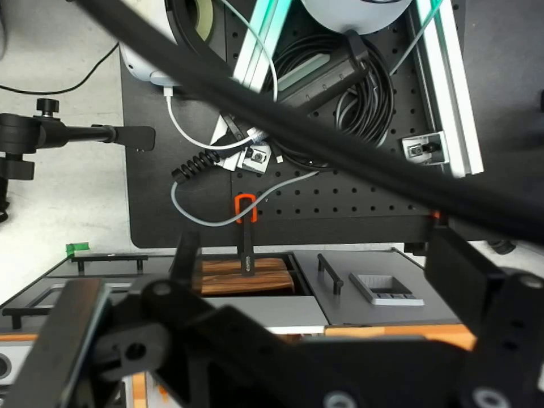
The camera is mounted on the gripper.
> I'd like the distance from the camera to the spot at pixel x=459, y=299.
Approximately 143 mm.
> Given 200 mm, is the spot at pixel x=168, y=217 nearer the camera than that?
No
> Between the spot at pixel x=105, y=335 and the spot at pixel x=459, y=299, how far is it?
Somewhere around 112 mm.
> From the camera, how far is the spot at pixel x=441, y=133?
Roughly 561 mm from the viewpoint.
> Assess if the spot at pixel x=105, y=335 is at a larger distance from the camera than the spot at pixel x=132, y=115.
No
> how far is it the spot at pixel x=441, y=133 to the spot at pixel x=530, y=169
It comes to 174 mm.
> For this image, determine the depth of the spot at pixel x=530, y=169.
The depth is 630 mm.
